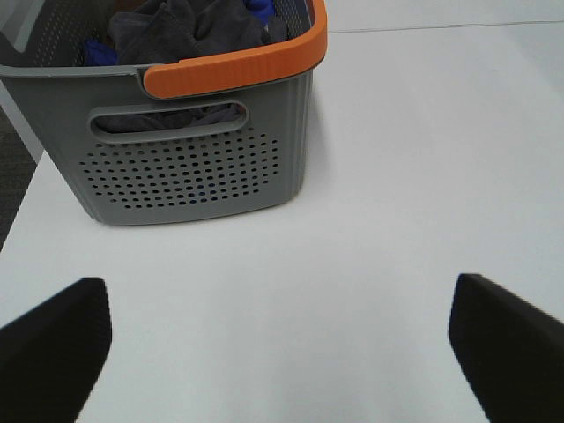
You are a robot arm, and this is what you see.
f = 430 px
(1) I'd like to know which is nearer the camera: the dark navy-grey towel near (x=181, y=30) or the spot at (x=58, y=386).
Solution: spot at (x=58, y=386)
